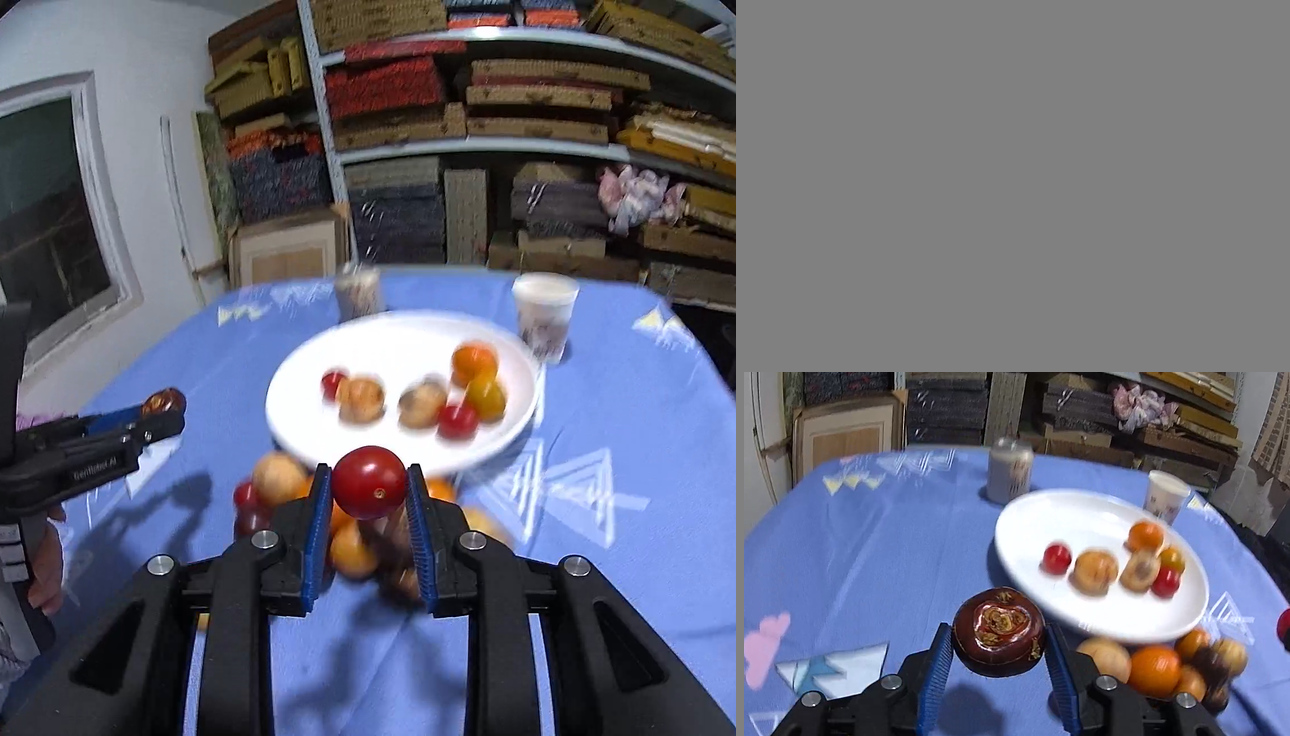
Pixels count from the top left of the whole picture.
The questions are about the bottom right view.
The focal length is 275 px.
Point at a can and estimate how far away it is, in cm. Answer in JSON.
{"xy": [1010, 470], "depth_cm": 36.1}
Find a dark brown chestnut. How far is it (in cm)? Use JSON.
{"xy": [1000, 632], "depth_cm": 10.9}
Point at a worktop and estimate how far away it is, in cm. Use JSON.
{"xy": [846, 555], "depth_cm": 28.6}
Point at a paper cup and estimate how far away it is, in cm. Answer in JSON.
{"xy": [1167, 495], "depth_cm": 33.4}
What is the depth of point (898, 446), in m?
1.141
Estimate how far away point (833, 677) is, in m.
0.176
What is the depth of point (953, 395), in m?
1.111
